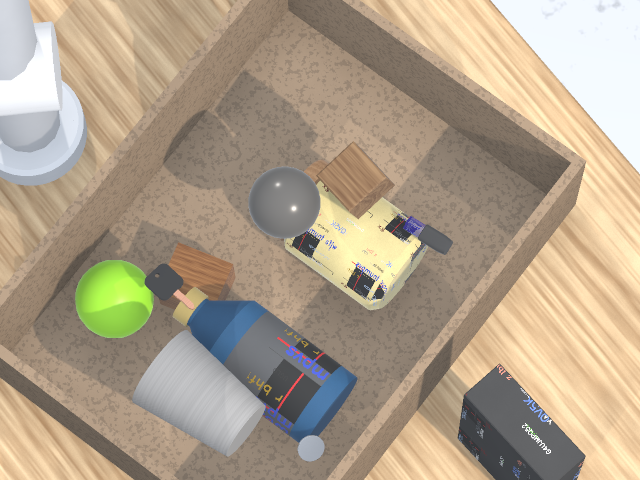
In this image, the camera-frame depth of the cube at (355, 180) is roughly 2.18 m.
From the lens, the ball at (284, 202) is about 2.17 m away.
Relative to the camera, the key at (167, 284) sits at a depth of 2.21 m.
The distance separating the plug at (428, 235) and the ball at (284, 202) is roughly 0.12 m.
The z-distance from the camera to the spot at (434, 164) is 2.31 m.
